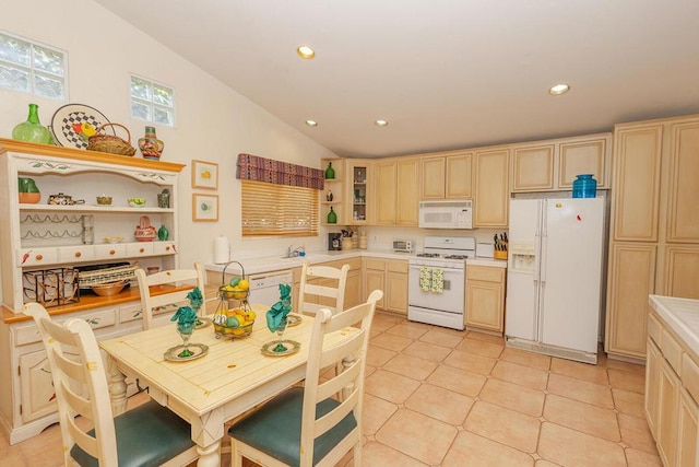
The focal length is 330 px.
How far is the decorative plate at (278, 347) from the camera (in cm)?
156.2
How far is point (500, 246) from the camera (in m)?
4.168
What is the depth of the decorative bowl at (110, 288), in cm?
252.3
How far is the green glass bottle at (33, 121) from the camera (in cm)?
219.3
